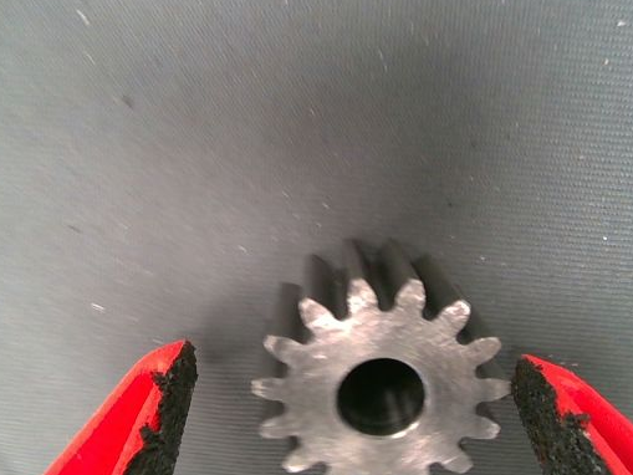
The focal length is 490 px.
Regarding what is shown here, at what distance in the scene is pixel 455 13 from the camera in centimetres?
8.4

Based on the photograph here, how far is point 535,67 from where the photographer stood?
0.285ft

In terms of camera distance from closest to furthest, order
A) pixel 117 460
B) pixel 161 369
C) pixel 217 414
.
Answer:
pixel 117 460 → pixel 161 369 → pixel 217 414

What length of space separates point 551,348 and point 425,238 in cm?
3.7

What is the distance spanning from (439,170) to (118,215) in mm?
62

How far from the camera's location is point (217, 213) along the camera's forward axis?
93 millimetres

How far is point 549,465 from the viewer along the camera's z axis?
83 millimetres

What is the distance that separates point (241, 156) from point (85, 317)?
4.7 centimetres

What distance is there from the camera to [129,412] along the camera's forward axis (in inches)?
2.92

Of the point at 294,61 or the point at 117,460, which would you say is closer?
the point at 117,460

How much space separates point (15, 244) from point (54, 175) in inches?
0.66

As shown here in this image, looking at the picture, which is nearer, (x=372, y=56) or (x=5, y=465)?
(x=372, y=56)

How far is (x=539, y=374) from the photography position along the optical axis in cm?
9.0

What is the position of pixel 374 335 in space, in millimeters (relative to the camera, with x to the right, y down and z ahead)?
(9, 15, 74)

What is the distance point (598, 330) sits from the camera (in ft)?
0.330

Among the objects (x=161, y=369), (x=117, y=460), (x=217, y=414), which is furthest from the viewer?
(x=217, y=414)

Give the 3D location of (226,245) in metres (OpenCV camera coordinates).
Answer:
(-0.018, 0.002, 0.095)

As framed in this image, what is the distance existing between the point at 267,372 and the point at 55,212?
0.052 metres

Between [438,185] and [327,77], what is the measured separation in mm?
29

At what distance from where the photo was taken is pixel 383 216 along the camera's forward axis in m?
0.093

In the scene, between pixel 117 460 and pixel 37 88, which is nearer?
pixel 117 460

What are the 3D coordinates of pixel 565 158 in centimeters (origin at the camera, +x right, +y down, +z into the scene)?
(4.7, -1.5, 9.1)

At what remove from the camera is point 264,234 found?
94mm
